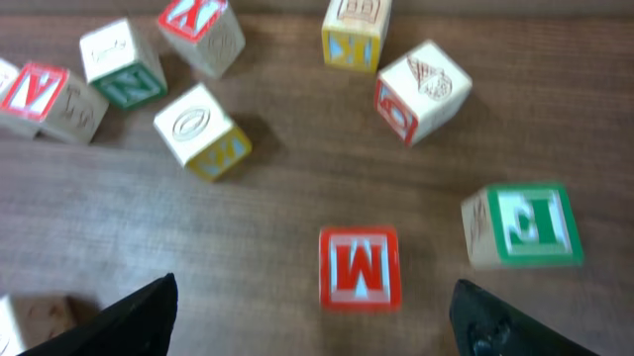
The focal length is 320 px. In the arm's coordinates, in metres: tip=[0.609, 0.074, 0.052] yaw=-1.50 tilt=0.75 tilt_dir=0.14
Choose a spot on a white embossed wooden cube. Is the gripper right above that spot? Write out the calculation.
White embossed wooden cube: pixel (208, 142)
Where the gripper would land: (318, 292)
Gap right in the image ≈ -0.050 m
Gap up in the image ≈ 0.063 m
Image right, in the arm's axes = (cos(yaw), sin(yaw)) = (cos(-1.50), sin(-1.50)) = (0.071, -0.997)
Image up, in the arm's axes = (-sin(yaw), cos(yaw)) = (0.997, 0.071)
Move = gap right · image right + gap up · image up = -0.050 · (0.071, -0.997) + 0.063 · (0.997, 0.071) = (0.059, 0.054) m
Target = tip + move = (0.609, 0.074) + (0.059, 0.054) = (0.668, 0.128) m
Length of the move = √(0.059² + 0.054²) = 0.080 m
Lined up (within 0.02 m)? 0.080 ≥ 0.02, so no
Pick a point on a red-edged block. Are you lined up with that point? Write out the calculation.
Red-edged block: pixel (360, 267)
Where the gripper would land: (318, 292)
Gap right in the image ≈ 0.016 m
Gap up in the image ≈ 0.009 m
Image right, in the arm's axes = (cos(yaw), sin(yaw)) = (cos(-1.50), sin(-1.50)) = (0.071, -0.997)
Image up, in the arm's axes = (-sin(yaw), cos(yaw)) = (0.997, 0.071)
Move = gap right · image right + gap up · image up = 0.016 · (0.071, -0.997) + 0.009 · (0.997, 0.071) = (0.010, -0.015) m
Target = tip + move = (0.609, 0.074) + (0.010, -0.015) = (0.619, 0.059) m
Length of the move = √(0.010² + (-0.015)²) = 0.018 m
Lined up (within 0.02 m)? 0.018 < 0.02, so yes
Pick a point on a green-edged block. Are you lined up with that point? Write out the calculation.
Green-edged block: pixel (518, 219)
Where the gripper would land: (318, 292)
Gap right in the image ≈ 0.076 m
Gap up in the image ≈ 0.026 m
Image right, in the arm's axes = (cos(yaw), sin(yaw)) = (cos(-1.50), sin(-1.50)) = (0.071, -0.997)
Image up, in the arm's axes = (-sin(yaw), cos(yaw)) = (0.997, 0.071)
Move = gap right · image right + gap up · image up = 0.076 · (0.071, -0.997) + 0.026 · (0.997, 0.071) = (0.031, -0.074) m
Target = tip + move = (0.609, 0.074) + (0.031, -0.074) = (0.640, 0.000) m
Length of the move = √(0.031² + (-0.074)²) = 0.080 m
Lined up (within 0.02 m)? 0.080 ≥ 0.02, so no
